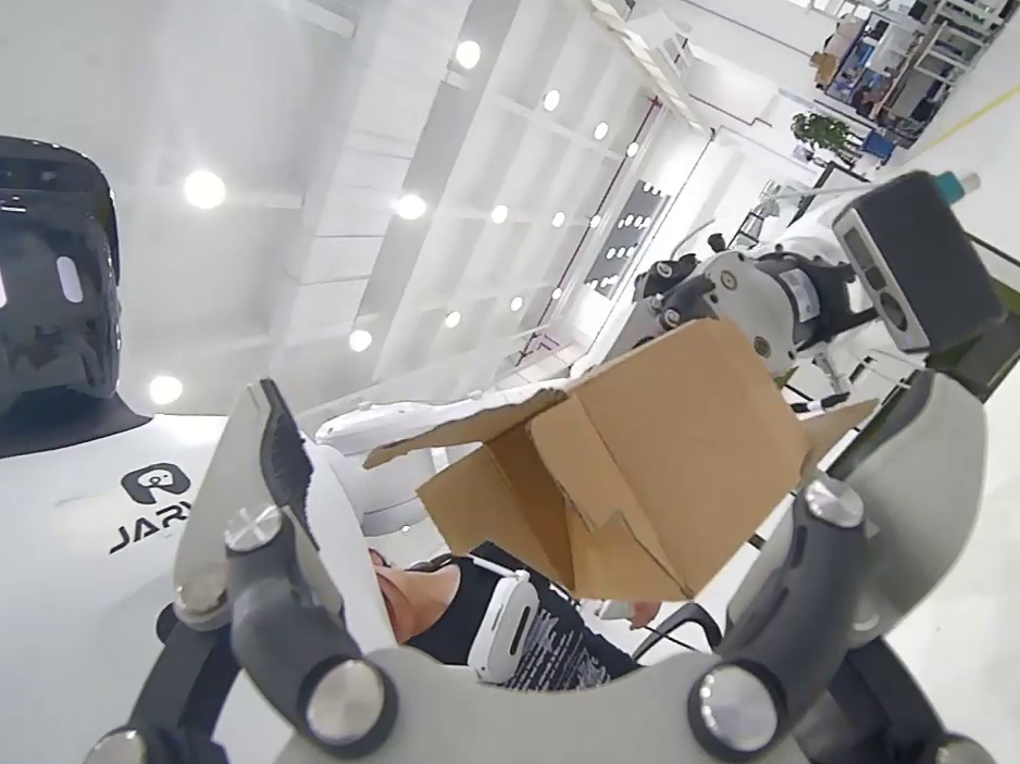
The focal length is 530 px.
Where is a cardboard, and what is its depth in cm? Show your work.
Location: (627, 481)
Edge pixels: (592, 371), (684, 598)
Apparent size = sqrt((684 - 592)^2 + (598 - 371)^2) = 245 px
Real size: about 8.5 cm
Distance from the camera = focal length * real size / apparent size = 530 * 8.5 / 245 = 18.4 cm
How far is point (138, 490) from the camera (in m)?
0.298
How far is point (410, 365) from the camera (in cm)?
652.9
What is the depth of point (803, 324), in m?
0.286
